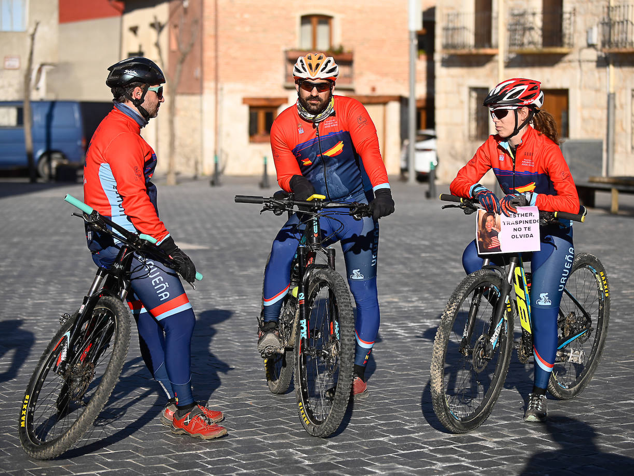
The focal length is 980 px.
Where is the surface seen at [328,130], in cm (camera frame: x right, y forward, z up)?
(6, 567, 62)

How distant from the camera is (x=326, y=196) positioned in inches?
227

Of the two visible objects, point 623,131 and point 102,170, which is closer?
point 102,170

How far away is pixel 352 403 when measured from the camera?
5718mm

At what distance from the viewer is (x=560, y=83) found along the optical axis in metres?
29.5

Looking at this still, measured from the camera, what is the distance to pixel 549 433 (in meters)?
5.11

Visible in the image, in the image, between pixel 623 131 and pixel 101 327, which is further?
pixel 623 131

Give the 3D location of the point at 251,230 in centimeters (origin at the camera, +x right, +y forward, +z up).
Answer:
(-104, 1551, 11)

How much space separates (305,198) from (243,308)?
144 inches

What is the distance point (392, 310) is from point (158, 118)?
32872 mm

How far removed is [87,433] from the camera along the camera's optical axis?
5.09m

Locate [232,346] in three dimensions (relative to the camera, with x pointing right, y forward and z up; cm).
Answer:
(-62, 726, -80)

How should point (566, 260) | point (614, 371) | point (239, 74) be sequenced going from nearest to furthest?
point (566, 260) < point (614, 371) < point (239, 74)

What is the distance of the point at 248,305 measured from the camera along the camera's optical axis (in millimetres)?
9035

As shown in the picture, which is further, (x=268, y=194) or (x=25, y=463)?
(x=268, y=194)

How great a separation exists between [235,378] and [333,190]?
1433 mm

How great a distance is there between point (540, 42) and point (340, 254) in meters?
18.6

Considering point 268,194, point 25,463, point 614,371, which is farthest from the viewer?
point 268,194

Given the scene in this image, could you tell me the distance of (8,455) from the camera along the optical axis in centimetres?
473

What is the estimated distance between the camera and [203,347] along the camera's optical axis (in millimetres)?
7240

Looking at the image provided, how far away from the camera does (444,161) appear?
104 ft

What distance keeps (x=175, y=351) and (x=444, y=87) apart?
2785cm

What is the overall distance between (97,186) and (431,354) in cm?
313
